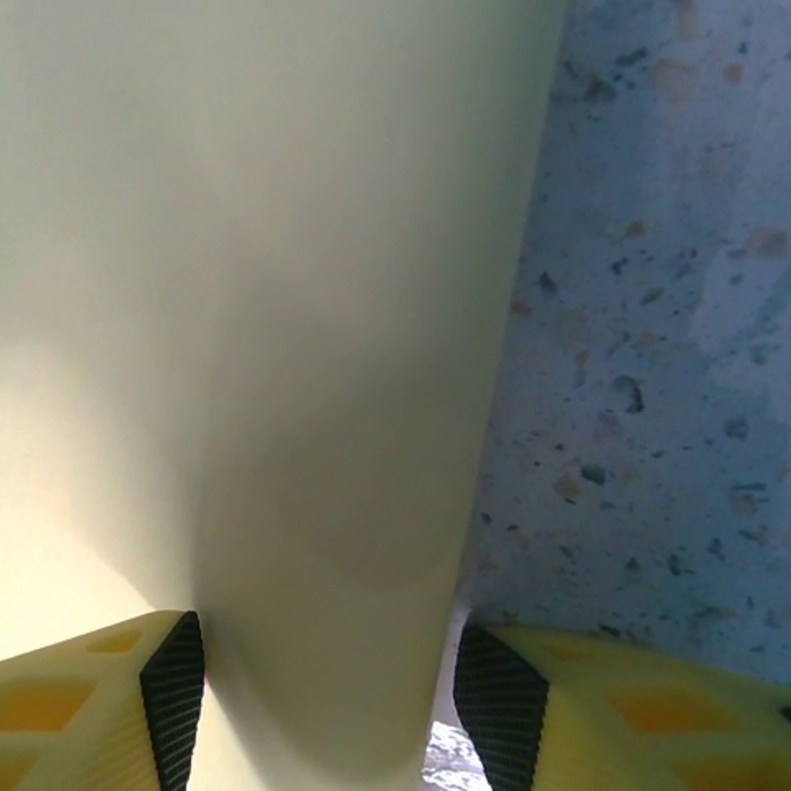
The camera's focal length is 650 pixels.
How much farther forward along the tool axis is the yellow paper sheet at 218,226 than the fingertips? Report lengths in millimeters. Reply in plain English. Looking down the gripper's axis, the fingertips are behind the yellow paper sheet at 218,226 by 11 millimeters.
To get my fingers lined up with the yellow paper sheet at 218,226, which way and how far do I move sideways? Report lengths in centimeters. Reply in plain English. To line the gripper up with the yellow paper sheet at 218,226, it needs to move 1.5 centimeters left.
